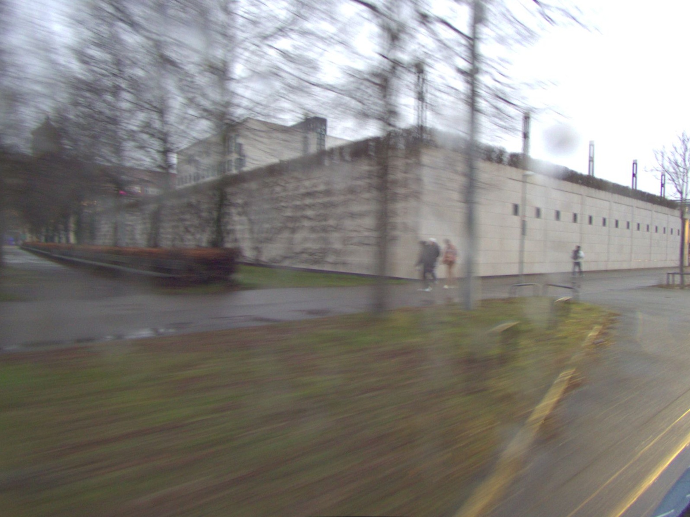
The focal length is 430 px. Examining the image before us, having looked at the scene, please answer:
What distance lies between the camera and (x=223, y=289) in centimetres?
1226

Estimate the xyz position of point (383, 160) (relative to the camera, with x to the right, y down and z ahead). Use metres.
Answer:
(0.54, -1.32, 5.93)

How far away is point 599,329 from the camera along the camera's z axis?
24.4 feet

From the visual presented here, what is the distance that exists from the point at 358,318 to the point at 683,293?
14480 mm

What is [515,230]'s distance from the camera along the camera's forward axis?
21.9 meters

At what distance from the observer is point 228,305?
9577 millimetres

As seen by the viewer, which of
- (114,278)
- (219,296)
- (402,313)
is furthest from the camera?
(114,278)

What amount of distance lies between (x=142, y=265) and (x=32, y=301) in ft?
22.1

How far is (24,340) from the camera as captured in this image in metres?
6.23

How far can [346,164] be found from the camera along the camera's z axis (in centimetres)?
592

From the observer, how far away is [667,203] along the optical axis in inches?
1481

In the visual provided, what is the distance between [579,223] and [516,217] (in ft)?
24.7

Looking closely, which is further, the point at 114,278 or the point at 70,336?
the point at 114,278

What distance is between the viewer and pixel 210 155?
45.9 feet

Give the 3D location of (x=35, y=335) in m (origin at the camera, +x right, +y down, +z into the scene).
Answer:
(-4.52, 1.09, 6.45)

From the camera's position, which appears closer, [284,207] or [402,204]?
[402,204]

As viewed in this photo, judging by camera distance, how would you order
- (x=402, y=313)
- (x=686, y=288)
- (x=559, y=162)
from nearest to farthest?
(x=402, y=313) < (x=686, y=288) < (x=559, y=162)

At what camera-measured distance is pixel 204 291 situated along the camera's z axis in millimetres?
11688

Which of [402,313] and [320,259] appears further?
[320,259]

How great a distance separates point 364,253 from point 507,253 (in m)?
7.46

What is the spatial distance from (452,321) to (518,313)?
6.48 feet

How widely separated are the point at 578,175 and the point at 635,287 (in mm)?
12832

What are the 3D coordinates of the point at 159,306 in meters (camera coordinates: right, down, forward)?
(-3.87, 0.98, 9.14)
